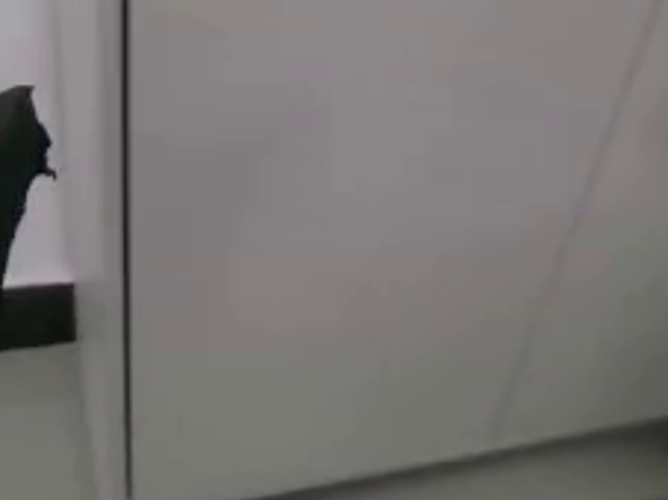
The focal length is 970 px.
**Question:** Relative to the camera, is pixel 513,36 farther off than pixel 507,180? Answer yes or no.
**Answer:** no

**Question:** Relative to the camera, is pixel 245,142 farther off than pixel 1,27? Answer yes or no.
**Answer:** no

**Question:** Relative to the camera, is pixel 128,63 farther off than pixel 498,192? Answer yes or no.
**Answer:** no

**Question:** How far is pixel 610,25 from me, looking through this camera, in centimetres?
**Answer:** about 37.7 centimeters

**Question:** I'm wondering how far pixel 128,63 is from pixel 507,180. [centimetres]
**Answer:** about 18.7 centimeters

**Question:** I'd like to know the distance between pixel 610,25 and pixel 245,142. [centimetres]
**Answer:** about 15.4 centimeters

